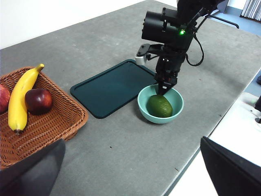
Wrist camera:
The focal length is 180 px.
Query: Lateral shift needed to align the end effector with the teal bowl @ (176, 113)? No need to be exact.
Result: Right: 0.11 m
Query: Forward gap along the tool axis between gripper tips and the teal bowl @ (176, 113)? No need to be exact.
Result: 0.33 m
Query: how far is the hand from the avocado @ (159, 106) at the finger tips
No need to be exact.
Result: 0.37 m
